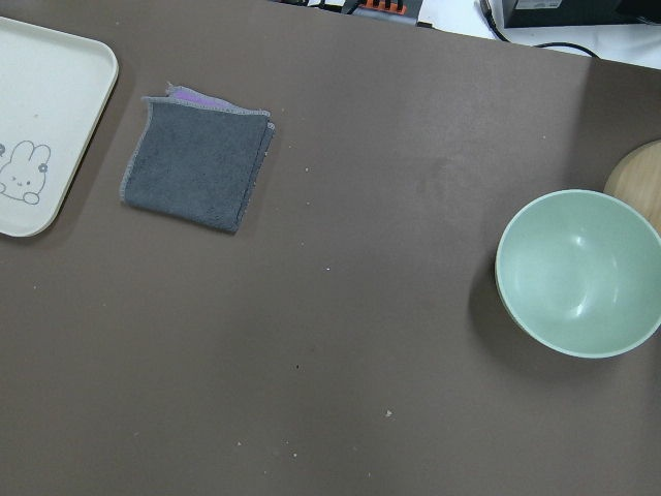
### need distance pixel (x=349, y=465) to pixel (x=146, y=363)
Answer in inches. Number only.
8.1

### Check: pixel (x=146, y=363) nearer than 26 inches to camera? True or false?
true

### Roughly how far is pixel (x=386, y=211) from pixel (x=278, y=473) in the actual scene (inches)? Number only.
10.0

### Estimate how far from the lens pixel (x=132, y=179) is. Answer in inches. Number only.
18.5

### What depth would a depth sensor at the camera report for pixel (x=386, y=211) (inches)? Number only.
17.9

### the camera and pixel (x=278, y=473) less than 30 inches apart? True or false?
true

### Tell me if pixel (x=349, y=465) is farther away than pixel (x=414, y=104). True or false?
false

